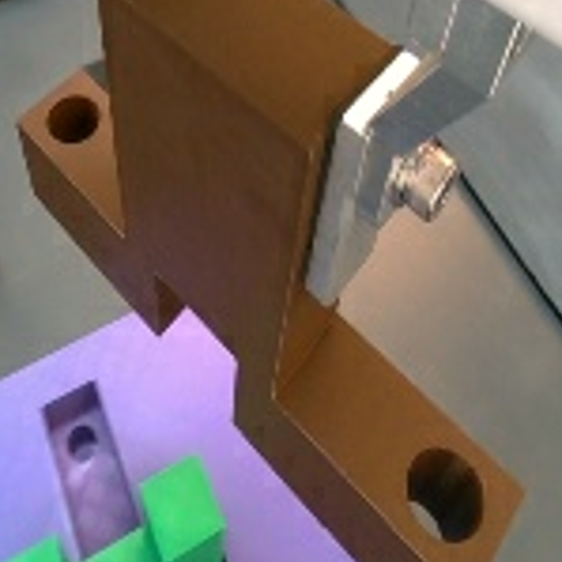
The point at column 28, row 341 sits 41 cm from the camera.
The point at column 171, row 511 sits 26 cm from the camera.
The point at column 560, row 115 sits 49 cm from the camera.
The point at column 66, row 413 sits 35 cm from the camera.
